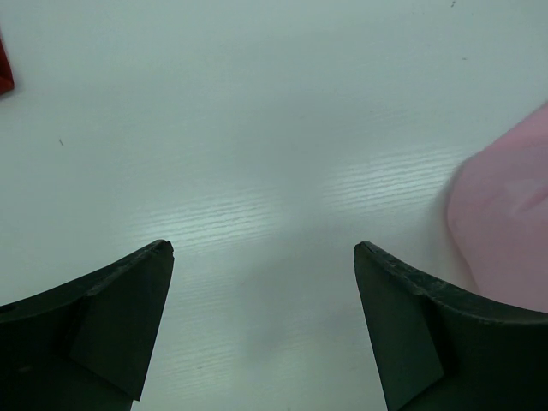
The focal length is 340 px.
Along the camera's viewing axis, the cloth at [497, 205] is twenty-seven centimetres out.
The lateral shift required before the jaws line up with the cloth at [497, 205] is nineteen centimetres right.
